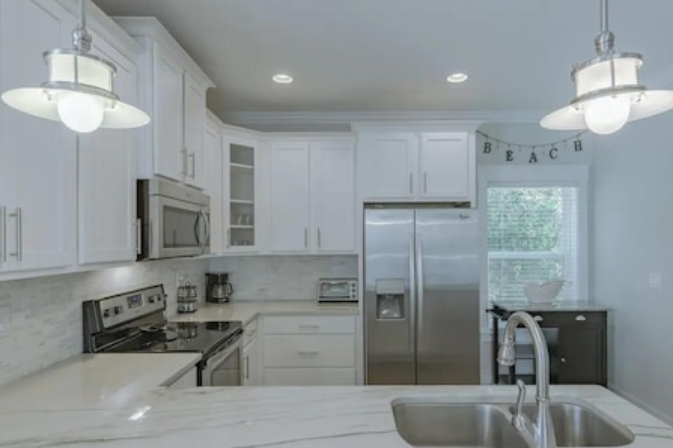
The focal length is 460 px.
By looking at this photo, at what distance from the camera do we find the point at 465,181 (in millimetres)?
3727

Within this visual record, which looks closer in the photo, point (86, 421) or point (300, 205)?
point (86, 421)

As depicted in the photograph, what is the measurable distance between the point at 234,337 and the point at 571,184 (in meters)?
3.29

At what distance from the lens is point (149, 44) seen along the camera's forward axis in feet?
7.66

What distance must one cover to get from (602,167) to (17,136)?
4220 mm

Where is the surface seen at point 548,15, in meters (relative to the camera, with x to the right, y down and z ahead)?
(1.10, -1.08, 2.40)

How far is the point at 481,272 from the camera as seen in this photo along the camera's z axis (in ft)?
13.5

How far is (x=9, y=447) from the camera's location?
3.74ft

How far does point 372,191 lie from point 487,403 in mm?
2444

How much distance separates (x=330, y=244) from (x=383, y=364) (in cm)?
109

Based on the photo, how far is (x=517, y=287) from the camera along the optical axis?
13.7 feet

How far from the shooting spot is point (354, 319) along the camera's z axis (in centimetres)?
353

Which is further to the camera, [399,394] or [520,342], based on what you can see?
[520,342]

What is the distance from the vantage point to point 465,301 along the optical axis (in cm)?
347

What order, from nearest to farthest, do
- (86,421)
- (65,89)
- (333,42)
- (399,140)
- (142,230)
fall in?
(65,89)
(86,421)
(142,230)
(333,42)
(399,140)

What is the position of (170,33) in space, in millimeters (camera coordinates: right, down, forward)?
(-929, -1067, 2646)

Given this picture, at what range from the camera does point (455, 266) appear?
11.5ft

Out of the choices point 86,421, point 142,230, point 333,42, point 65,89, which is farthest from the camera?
point 333,42

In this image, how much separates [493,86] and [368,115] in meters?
1.14

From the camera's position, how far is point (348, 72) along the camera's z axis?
318 cm

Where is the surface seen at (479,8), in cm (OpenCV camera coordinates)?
(72, -108, 232)

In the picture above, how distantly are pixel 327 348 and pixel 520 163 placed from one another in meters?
2.41

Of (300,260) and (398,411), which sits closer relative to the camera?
(398,411)
